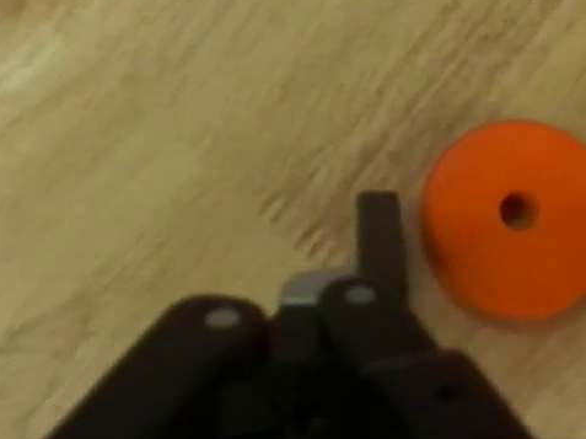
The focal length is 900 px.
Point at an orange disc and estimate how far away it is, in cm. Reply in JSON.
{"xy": [516, 193], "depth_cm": 17.1}
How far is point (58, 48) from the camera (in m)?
0.18
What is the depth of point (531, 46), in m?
0.18
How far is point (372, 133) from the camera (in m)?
0.18
